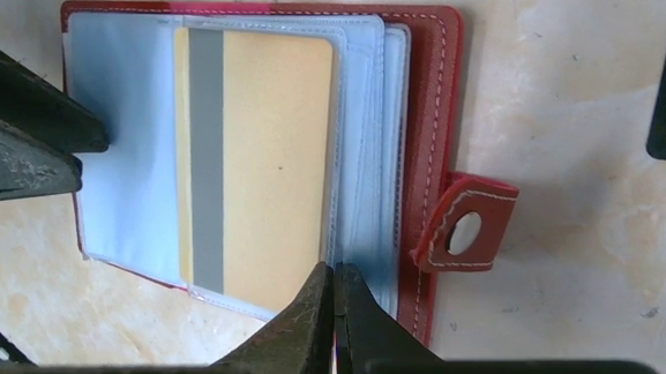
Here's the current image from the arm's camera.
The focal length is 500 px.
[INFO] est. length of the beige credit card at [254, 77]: 9 cm.
